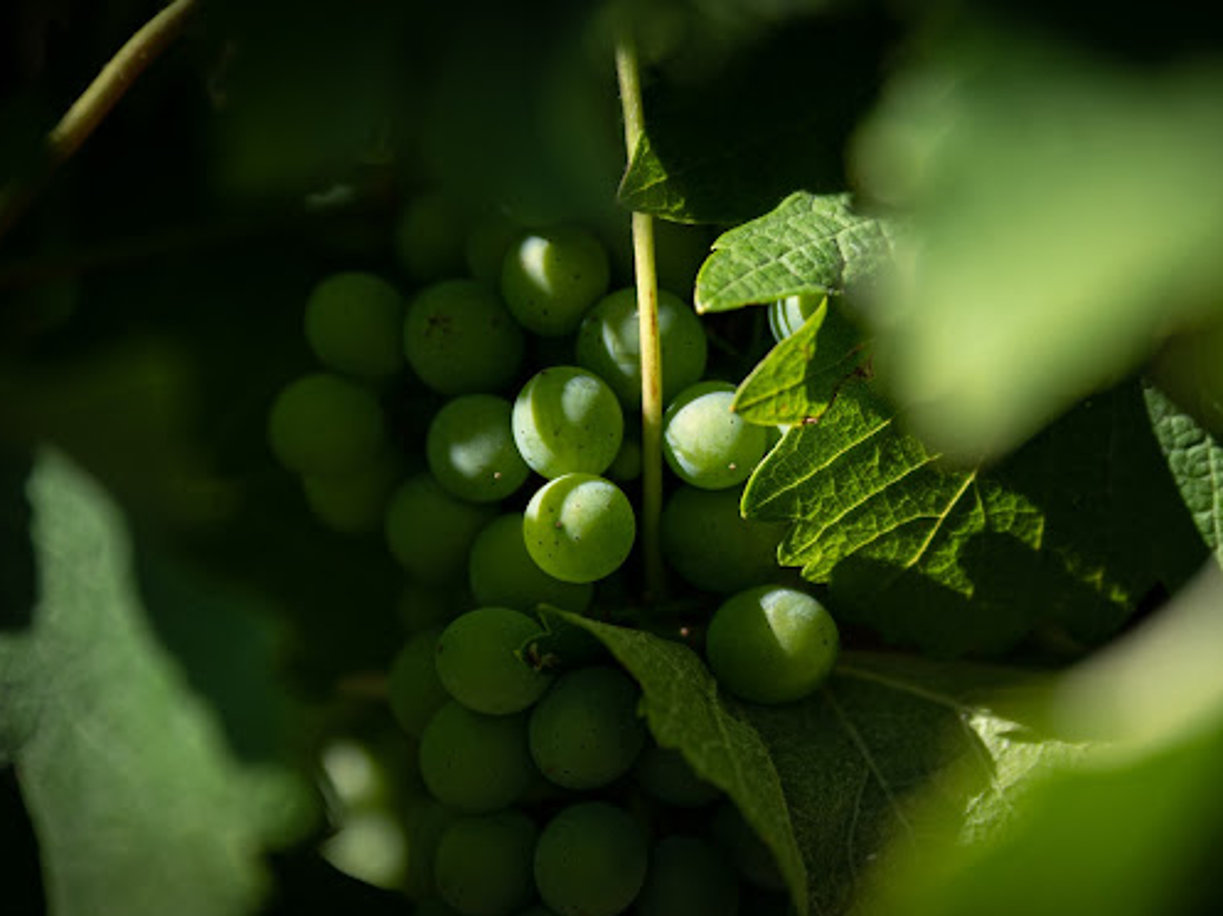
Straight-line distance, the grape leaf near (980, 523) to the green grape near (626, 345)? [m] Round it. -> About 0.04 m.
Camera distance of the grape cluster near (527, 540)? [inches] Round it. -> About 7 in.
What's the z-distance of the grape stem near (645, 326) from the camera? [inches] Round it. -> About 7 in.
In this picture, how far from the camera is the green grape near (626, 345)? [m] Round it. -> About 0.18 m.
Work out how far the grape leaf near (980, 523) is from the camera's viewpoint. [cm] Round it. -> About 18 cm.
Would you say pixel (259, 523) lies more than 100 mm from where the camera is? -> Yes.
